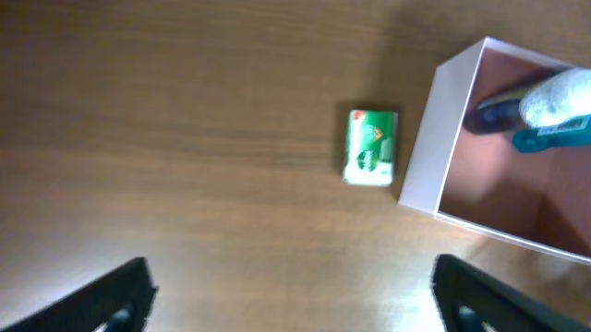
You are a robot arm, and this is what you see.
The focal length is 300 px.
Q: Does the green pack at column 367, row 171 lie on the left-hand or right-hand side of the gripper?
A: For the green pack at column 367, row 171, it's right.
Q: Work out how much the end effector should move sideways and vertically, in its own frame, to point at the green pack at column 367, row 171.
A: Move 3.3in right and 3.6in down.
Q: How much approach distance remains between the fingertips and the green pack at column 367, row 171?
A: Still 10.0in.
